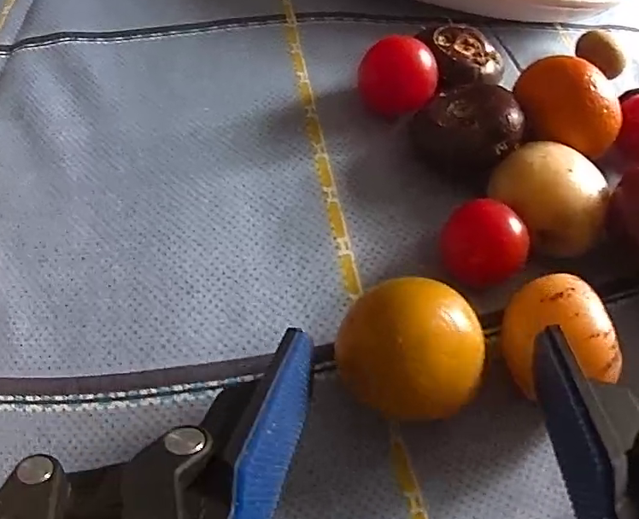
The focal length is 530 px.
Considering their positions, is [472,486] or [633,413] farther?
[472,486]

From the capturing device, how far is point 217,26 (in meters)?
0.23

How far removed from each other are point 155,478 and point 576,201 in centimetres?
14.4

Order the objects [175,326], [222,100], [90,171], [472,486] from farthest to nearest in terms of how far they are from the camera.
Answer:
1. [222,100]
2. [90,171]
3. [175,326]
4. [472,486]

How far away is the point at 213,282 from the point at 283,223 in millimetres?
31

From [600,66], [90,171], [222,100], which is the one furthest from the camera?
[600,66]

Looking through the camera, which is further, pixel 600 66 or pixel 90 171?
pixel 600 66

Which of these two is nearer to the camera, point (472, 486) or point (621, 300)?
point (472, 486)

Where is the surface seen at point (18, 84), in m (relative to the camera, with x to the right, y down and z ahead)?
(-0.139, -0.072, 0.199)

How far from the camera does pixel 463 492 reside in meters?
0.13

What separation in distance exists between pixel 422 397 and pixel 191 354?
67 millimetres

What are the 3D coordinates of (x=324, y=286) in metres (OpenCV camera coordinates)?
(0.001, 0.008, 0.162)

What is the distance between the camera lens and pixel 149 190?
175mm

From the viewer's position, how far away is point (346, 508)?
0.410ft

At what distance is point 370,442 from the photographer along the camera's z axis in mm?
136

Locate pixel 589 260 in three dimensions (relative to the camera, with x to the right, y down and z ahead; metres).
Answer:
(0.097, 0.002, 0.172)

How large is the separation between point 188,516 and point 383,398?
0.199 ft

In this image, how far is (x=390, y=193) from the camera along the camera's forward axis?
0.599ft

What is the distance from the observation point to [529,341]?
0.408ft

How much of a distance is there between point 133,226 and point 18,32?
0.15 m

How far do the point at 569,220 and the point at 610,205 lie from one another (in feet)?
0.06

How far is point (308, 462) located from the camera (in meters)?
0.13

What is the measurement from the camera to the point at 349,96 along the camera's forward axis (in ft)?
0.68
